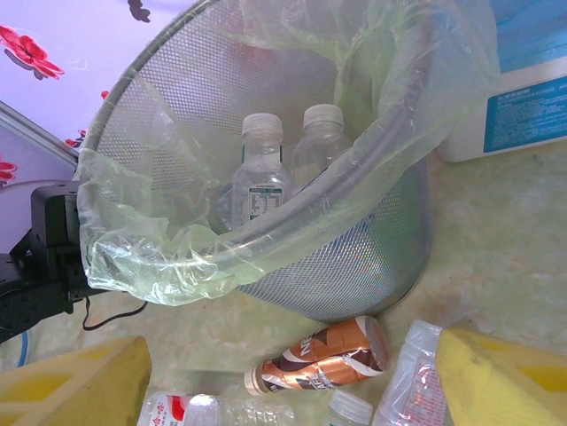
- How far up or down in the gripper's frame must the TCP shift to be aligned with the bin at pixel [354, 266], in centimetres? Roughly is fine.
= 7 down
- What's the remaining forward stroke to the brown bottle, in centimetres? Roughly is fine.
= 18
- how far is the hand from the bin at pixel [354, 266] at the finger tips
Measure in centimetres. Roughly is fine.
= 17
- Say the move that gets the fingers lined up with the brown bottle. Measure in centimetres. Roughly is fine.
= 4 right / 20 down
